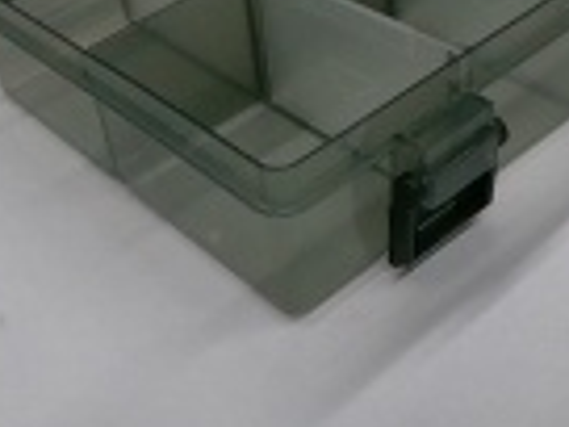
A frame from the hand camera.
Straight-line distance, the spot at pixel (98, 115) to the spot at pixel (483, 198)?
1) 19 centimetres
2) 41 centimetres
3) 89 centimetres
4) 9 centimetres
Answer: 4
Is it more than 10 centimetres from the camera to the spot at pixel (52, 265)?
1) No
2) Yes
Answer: 2
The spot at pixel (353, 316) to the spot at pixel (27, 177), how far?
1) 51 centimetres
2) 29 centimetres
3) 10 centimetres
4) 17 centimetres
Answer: 3
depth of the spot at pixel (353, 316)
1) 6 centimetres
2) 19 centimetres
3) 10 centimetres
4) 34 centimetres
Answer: 2
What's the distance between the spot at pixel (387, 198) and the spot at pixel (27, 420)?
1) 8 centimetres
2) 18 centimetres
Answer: 1
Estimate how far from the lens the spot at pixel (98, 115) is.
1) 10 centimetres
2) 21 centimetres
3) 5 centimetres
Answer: 2
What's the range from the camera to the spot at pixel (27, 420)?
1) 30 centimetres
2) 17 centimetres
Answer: 2
